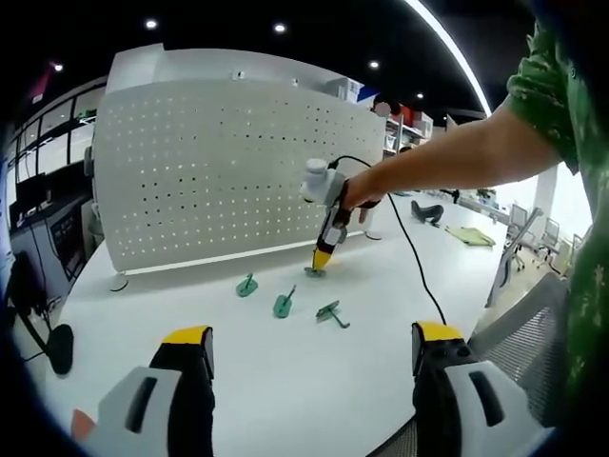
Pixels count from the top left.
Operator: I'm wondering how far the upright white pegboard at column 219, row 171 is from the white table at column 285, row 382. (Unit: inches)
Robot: Approximately 14.0 inches.
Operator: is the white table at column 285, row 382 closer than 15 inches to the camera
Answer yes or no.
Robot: Yes.
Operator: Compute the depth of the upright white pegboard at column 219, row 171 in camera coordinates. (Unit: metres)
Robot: The upright white pegboard at column 219, row 171 sits about 0.341 metres away.
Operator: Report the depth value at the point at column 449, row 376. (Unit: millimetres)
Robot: It's roughly 49 millimetres from the lens.
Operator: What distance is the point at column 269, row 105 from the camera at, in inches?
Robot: The camera is 13.2 inches from the point at column 269, row 105.
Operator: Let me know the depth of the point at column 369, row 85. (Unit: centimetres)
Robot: Estimated at 303.1 centimetres.
